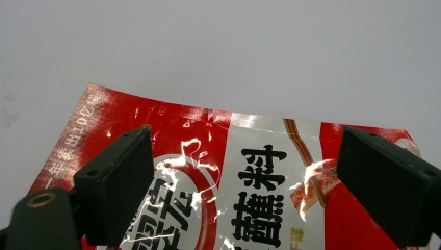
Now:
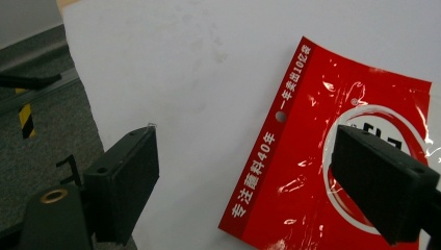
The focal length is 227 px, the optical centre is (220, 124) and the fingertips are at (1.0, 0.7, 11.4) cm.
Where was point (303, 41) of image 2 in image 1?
[89, 89]
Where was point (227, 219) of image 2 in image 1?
out of view
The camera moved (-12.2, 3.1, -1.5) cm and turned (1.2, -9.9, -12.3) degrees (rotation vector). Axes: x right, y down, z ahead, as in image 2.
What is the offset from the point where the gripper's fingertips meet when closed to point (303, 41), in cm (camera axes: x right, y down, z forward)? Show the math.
In image 1: (89, 89)
Lens distortion: small
Without the rotation = (89, 89) rotated by (-1.2, 9.9, 12.3) degrees = (146, 75)
Shift in x = 146 - 303 = -157 px
Pixels from centre = 146 - 220 = -74 px
Depth = (focal length * move right - pixels from centre * move ahead) / shift = (227 * (-12.2) - (-74) * (-1.5)) / (-157) = (-2769.4 - 111) / (-157) = -2880.4 / (-157) = 18.3 cm
Right of the camera = (x - centre x) * depth / focal length = (303 - 220) * 18.3 / 227 = 6.7 cm
Down from the camera = (y - centre y) * depth / focal length = (41 - 124) * 18.3 / 227 = -6.7 cm
From the fingertips = (right, down, depth) - fingertips = (6.7, -6.7, 18.3) - (1.0, 0.7, 11.4) = (5.7, -7.4, 6.9) cm
Between the fingers? no
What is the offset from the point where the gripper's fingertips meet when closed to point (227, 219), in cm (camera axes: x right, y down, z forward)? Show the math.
In image 1: out of view, so can't triangulate
Depth by eye ≈ 12.7 cm
Right of the camera = (x - centre x) * depth / focal length = (227 - 220) * 12.7 / 227 = 0.4 cm
Down from the camera = (y - centre y) * depth / focal length = (219 - 124) * 12.7 / 227 = 5.3 cm
From the fingertips = (right, down, depth) - fingertips = (0.4, 5.3, 12.7) - (1.0, 0.7, 11.4) = (-0.6, 4.6, 1.3) cm
Between the fingers? no
